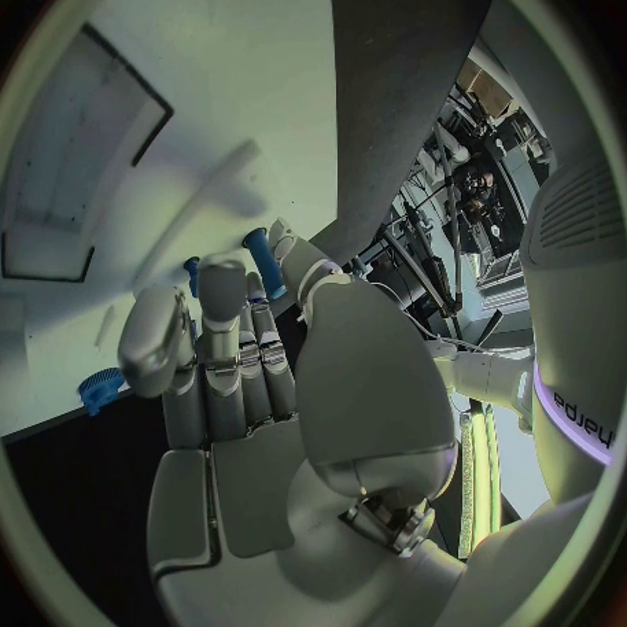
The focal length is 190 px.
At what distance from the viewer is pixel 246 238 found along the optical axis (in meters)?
0.129

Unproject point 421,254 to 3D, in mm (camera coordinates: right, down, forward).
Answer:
(448, -192, 674)

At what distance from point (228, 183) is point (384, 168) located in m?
0.194

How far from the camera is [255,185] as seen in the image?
9.9cm

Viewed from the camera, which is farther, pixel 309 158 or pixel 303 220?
pixel 303 220

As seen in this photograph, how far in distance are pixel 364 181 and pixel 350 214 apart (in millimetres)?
66

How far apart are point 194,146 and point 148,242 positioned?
0.050 m

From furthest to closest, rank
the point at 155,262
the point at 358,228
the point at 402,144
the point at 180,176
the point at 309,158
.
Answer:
the point at 358,228 → the point at 402,144 → the point at 309,158 → the point at 155,262 → the point at 180,176

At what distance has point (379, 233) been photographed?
21.55 inches

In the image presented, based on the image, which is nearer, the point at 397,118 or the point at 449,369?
the point at 397,118

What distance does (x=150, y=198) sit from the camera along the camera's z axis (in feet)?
0.184

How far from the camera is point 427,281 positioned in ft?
1.810

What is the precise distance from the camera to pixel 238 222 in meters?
0.114

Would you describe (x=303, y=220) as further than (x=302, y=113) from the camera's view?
Yes

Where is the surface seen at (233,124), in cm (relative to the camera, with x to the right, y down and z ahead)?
(-3.4, -6.6, 5.9)

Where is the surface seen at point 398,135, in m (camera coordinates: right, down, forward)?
(0.088, -0.144, 0.143)

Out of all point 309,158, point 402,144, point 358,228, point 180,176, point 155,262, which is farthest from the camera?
point 358,228

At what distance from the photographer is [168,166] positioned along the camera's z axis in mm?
52

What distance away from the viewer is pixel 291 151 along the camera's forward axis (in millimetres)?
94

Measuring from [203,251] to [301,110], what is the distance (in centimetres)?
9.4

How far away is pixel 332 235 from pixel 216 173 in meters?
0.229

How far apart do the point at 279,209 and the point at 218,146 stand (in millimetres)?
75

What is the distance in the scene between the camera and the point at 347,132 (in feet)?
0.353
